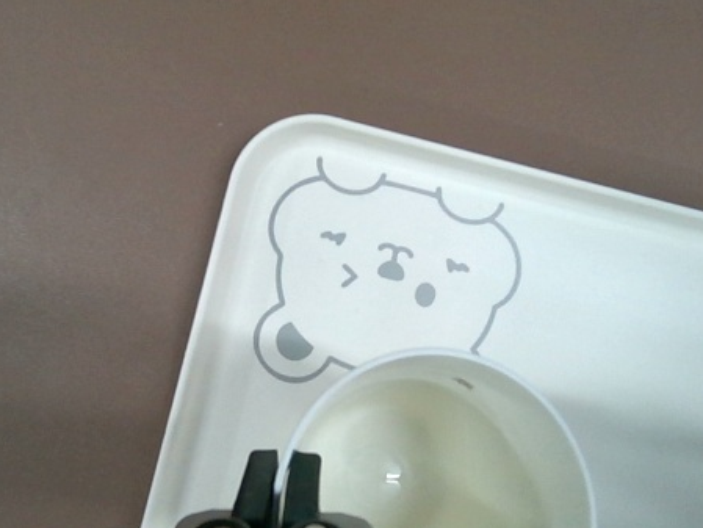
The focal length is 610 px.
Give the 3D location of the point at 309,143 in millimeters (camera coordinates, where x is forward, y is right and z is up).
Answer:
(245, -17, 48)

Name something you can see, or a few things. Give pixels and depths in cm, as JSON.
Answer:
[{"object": "cup", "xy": [450, 480], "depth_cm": 20.8}, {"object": "tray", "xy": [692, 306], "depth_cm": 25.5}]

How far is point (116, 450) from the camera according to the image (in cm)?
22.9

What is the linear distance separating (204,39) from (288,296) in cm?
11.3

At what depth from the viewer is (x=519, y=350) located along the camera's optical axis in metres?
0.246

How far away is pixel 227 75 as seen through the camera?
250 mm

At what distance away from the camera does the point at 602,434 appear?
9.67 inches

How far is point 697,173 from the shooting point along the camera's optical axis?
266 millimetres

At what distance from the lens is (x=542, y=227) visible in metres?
0.252

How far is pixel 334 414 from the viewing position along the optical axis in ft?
0.717

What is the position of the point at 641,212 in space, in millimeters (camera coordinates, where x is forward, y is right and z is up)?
(253, 118, 21)

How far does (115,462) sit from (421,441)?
118 millimetres

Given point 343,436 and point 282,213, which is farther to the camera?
point 282,213

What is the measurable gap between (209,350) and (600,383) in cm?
15.7

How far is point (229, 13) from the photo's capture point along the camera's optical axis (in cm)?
25.3

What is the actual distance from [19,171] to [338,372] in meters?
0.151
